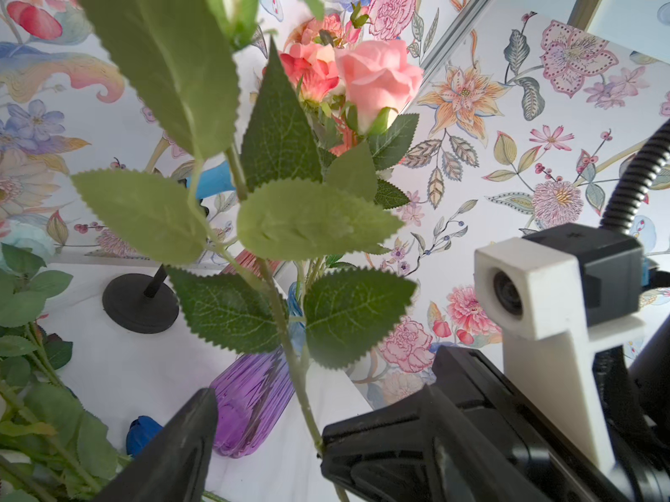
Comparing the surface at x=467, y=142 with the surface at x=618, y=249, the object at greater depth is the surface at x=467, y=142.
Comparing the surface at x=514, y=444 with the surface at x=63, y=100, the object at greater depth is the surface at x=63, y=100.
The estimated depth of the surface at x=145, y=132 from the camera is 40.2cm.
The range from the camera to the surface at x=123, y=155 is 40.2cm.
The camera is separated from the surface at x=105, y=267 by 44.2cm.
